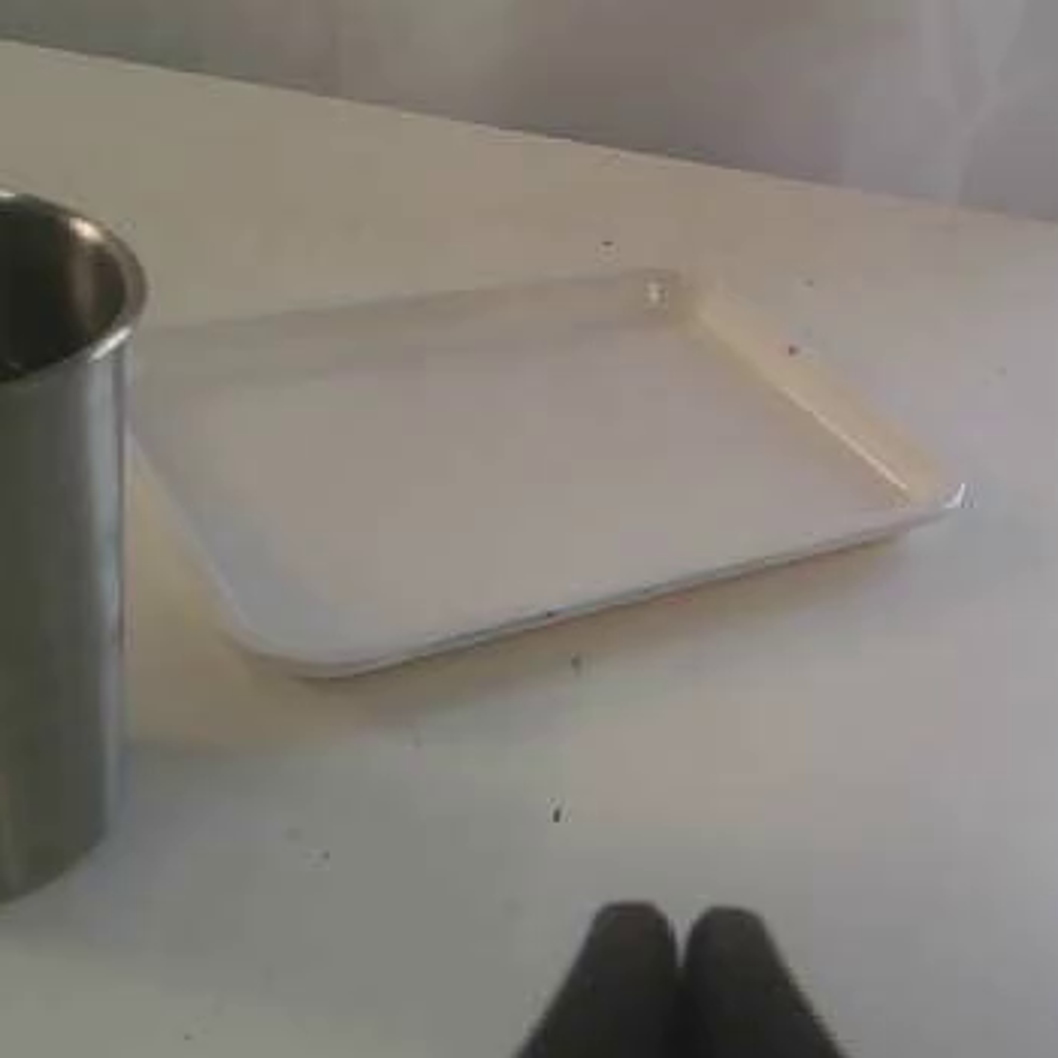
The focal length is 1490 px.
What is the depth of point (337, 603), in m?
0.403
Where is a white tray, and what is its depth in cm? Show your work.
Position in the image: (409, 476)
Endpoints: (175, 511), (880, 422)
Size in pixels = √((880 - 175)² + (511 - 422)²) = 711 px
Actual size ≈ 23.2 cm
Distance from the camera = focal length · actual size / size in pixels = 1490 · 23.2 / 711 = 48.6 cm
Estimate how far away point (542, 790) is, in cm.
35.6
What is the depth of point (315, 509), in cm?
43.7
